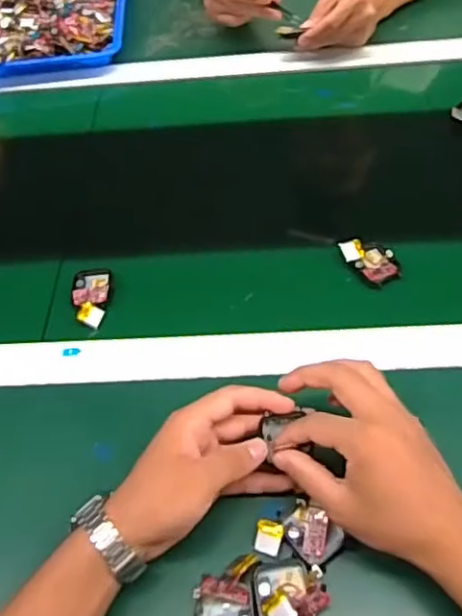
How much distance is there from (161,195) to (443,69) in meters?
0.631

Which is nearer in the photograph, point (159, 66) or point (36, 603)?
point (36, 603)

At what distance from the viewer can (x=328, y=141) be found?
1.129 m

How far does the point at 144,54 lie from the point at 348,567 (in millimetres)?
664

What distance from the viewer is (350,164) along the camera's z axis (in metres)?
1.139

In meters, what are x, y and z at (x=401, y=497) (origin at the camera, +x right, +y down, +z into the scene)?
(0.102, 0.112, 0.375)

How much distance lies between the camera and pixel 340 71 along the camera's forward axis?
30.48 inches

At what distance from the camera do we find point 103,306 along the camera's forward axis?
0.571 meters

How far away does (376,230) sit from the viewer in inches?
45.95

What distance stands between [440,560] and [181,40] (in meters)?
0.701

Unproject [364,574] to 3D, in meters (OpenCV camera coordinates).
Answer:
(0.091, 0.178, 0.429)

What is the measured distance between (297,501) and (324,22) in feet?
1.822

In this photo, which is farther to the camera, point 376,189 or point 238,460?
point 376,189

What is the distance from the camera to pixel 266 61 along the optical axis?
78.8 cm

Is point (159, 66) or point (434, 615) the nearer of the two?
point (434, 615)

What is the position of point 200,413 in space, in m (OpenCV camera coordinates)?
(-0.020, 0.071, 0.428)

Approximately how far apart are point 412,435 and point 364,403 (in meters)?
0.035

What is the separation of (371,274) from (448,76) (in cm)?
75.6

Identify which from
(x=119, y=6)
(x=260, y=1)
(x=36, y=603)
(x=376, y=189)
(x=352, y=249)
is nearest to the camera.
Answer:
(x=36, y=603)

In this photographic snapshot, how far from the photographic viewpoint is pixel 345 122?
3.608 ft

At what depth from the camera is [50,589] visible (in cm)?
38.0

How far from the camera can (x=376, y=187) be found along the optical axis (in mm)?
1125

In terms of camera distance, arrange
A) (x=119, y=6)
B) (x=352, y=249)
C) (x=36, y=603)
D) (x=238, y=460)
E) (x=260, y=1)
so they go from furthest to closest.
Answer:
(x=119, y=6), (x=260, y=1), (x=352, y=249), (x=238, y=460), (x=36, y=603)
